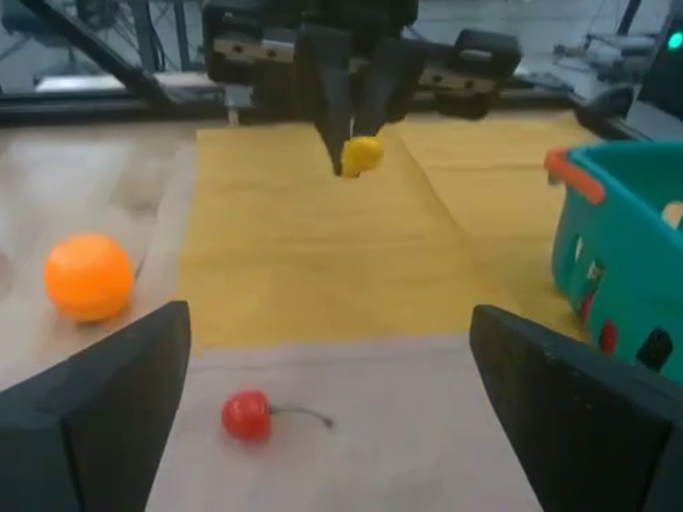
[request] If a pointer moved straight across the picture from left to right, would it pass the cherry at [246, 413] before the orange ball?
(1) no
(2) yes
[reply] 1
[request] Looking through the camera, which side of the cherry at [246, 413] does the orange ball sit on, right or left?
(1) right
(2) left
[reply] 2
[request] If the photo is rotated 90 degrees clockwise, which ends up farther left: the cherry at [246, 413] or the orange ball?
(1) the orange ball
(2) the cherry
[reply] 2
